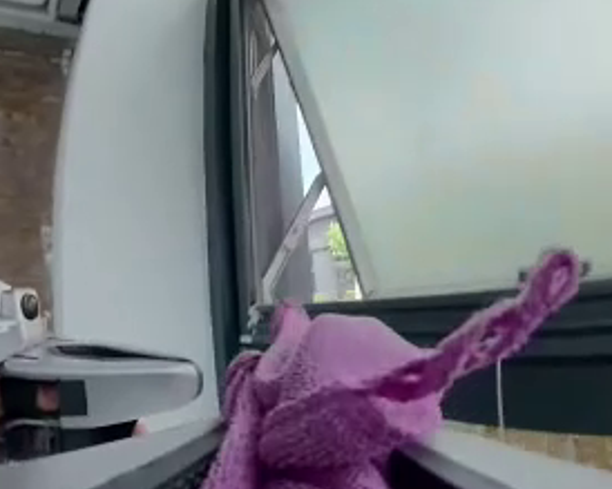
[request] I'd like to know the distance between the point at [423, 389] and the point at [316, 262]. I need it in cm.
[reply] 55.8 cm.
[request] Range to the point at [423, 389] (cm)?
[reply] 7.8 cm.
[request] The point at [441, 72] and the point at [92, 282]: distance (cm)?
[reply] 63.6 cm.
